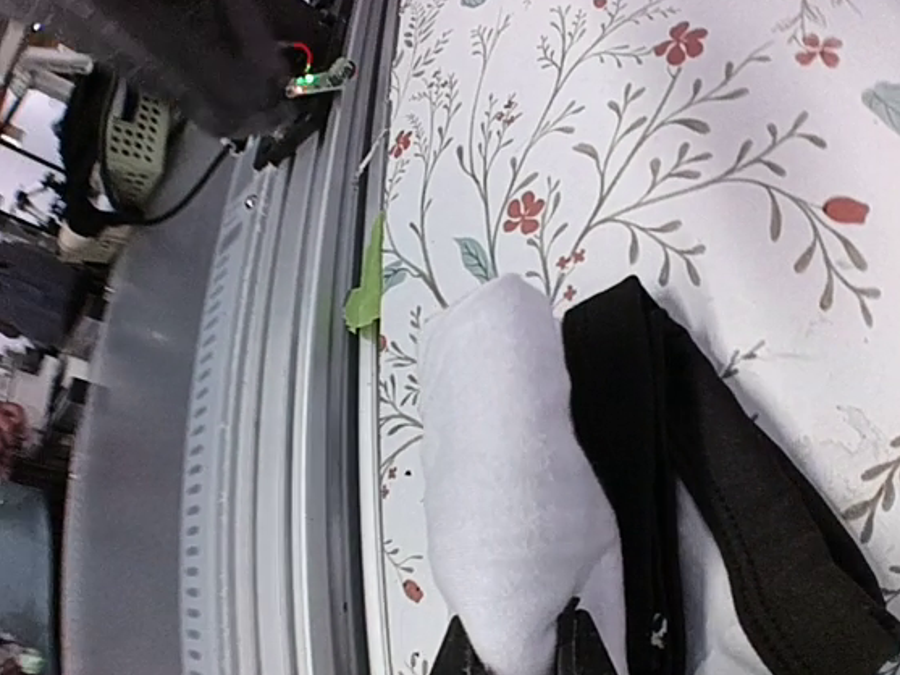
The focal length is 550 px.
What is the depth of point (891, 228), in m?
0.103
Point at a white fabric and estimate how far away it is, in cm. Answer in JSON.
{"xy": [522, 533], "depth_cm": 8.1}
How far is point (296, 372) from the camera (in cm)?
22.7
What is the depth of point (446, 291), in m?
0.181
